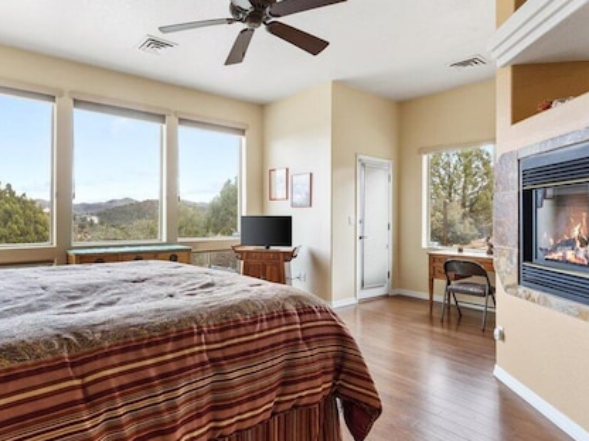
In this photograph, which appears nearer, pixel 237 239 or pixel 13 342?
pixel 13 342

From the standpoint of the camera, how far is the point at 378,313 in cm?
484

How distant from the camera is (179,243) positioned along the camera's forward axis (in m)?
4.84

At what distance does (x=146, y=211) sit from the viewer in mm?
4615

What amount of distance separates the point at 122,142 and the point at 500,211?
3.91 metres

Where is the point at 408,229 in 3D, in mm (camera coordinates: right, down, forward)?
(1599, 121, 5867)

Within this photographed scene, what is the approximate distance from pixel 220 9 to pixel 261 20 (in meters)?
0.97

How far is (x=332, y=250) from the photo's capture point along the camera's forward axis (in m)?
4.94

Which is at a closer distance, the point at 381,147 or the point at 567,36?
the point at 567,36

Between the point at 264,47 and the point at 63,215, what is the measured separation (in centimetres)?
277

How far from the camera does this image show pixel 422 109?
5.68 m

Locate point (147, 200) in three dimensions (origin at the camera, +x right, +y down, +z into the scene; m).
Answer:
(-1.88, -0.26, 4.62)

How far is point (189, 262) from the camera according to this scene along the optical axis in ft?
14.6

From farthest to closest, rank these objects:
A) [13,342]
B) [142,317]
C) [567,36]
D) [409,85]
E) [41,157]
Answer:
[409,85]
[41,157]
[567,36]
[142,317]
[13,342]

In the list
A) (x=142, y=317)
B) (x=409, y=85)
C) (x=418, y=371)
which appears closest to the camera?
(x=142, y=317)

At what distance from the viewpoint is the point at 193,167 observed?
5082 mm

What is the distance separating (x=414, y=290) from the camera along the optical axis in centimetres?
580

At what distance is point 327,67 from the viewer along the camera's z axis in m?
4.39

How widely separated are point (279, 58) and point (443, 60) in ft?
5.77

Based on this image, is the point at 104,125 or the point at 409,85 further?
the point at 409,85

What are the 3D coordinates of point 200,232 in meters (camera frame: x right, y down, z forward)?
(-1.33, 0.16, 5.15)

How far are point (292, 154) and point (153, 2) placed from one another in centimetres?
292

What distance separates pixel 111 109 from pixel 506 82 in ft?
12.6
